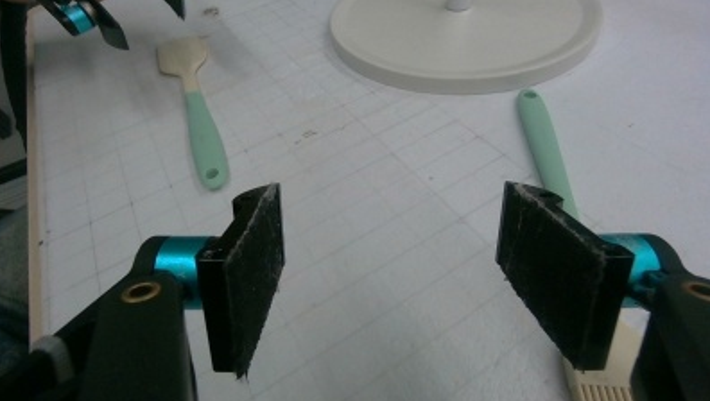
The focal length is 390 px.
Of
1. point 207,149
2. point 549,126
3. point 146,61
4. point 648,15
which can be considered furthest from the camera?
point 146,61

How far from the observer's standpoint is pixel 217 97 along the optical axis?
0.283 meters

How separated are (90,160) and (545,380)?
28.3 centimetres

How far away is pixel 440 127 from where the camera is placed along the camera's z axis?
9.15 inches

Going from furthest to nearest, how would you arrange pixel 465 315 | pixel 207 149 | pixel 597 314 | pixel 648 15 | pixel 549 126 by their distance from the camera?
pixel 648 15 > pixel 207 149 > pixel 549 126 > pixel 465 315 > pixel 597 314

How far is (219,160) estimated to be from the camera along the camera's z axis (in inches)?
9.22

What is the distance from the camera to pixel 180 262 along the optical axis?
7.5 centimetres

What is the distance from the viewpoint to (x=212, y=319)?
0.232ft

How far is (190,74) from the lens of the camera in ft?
1.013

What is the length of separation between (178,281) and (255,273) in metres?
0.018

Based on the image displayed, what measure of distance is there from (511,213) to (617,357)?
0.271 ft

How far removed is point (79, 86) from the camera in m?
0.322

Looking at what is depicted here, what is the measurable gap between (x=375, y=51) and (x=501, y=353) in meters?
0.215

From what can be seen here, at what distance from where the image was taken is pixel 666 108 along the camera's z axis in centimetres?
22.1

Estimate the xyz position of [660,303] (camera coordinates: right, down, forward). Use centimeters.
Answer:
(4.8, 1.6, 6.2)

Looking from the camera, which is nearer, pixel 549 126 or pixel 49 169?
pixel 549 126

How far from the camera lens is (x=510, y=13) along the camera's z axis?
29.1 centimetres

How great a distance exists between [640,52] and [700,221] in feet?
0.475

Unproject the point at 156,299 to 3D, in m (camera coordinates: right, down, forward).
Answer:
(-0.032, 0.016, 0.063)

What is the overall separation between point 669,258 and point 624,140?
0.549ft

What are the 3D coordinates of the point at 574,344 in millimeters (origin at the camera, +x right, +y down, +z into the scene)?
(42, 28, 75)

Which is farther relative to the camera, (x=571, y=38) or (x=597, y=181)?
(x=571, y=38)

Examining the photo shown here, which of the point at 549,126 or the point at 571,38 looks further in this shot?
the point at 571,38
